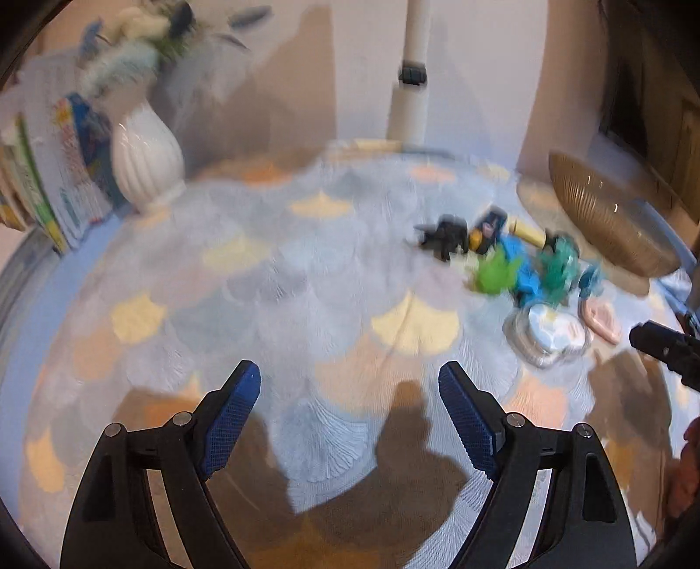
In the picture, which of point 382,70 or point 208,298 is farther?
point 382,70

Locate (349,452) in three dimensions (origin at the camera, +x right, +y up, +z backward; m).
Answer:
(0.001, -0.079, -0.116)

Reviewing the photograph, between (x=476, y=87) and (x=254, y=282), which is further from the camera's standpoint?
(x=476, y=87)

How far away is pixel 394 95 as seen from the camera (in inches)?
10.21

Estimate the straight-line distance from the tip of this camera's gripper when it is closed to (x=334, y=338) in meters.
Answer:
0.038

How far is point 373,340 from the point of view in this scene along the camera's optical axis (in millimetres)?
167

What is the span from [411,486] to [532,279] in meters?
0.182

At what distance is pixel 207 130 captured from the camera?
0.322 metres

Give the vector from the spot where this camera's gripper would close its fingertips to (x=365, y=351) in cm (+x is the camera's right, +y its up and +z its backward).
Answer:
(1.2, -0.1, -3.0)

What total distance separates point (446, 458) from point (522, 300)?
14.1cm

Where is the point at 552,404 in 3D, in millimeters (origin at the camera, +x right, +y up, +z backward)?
(137, -75, -129)

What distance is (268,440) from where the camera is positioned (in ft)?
0.385

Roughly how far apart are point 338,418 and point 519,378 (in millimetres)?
120

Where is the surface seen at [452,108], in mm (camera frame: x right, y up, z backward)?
(162, 282, -321)

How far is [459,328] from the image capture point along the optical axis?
0.177m

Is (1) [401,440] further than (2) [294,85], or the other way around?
(2) [294,85]

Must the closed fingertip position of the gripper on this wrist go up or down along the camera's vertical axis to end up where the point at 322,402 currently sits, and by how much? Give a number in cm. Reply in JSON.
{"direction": "down", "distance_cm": 2.4}

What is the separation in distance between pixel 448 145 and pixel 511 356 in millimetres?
350

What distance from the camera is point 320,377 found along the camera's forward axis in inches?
5.74

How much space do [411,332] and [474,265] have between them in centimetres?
11.0

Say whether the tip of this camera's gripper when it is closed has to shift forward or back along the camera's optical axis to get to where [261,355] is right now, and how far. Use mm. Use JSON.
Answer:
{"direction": "forward", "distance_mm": 23}

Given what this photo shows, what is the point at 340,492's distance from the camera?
0.100 meters

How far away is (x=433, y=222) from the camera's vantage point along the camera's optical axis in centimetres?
26.1

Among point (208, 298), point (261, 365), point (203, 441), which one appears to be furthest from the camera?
point (208, 298)

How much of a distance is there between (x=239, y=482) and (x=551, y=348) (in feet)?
0.672

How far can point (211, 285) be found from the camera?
0.194 metres

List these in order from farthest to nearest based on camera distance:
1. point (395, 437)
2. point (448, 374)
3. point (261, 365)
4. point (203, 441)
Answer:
point (261, 365) > point (395, 437) > point (448, 374) > point (203, 441)
